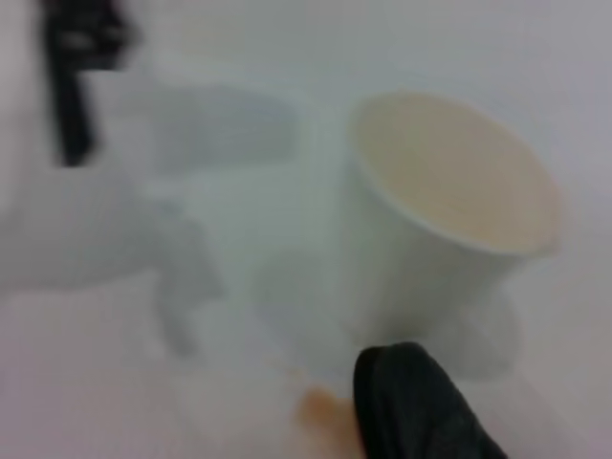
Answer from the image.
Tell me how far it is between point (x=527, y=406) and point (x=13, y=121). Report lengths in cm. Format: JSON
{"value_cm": 26.3}
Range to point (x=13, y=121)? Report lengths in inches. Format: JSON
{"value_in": 10.8}
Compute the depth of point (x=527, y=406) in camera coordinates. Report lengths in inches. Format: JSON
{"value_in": 9.6}
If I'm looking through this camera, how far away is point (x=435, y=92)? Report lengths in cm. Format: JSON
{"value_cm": 37.8}
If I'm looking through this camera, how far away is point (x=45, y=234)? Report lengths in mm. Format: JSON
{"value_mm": 240}
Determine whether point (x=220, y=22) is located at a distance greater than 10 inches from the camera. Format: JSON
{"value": true}
